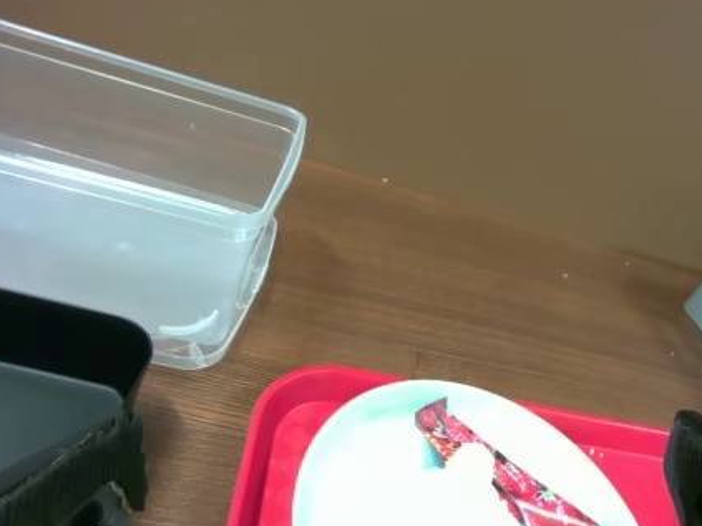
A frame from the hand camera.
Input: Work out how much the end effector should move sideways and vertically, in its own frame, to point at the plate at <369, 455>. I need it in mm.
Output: 20 to the left, 150 down
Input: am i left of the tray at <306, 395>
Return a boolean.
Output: False
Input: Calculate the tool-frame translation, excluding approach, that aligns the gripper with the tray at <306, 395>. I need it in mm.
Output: 58 to the left, 138 down
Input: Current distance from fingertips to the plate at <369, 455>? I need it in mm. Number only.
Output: 203
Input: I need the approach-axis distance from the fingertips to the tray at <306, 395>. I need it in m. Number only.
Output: 0.168
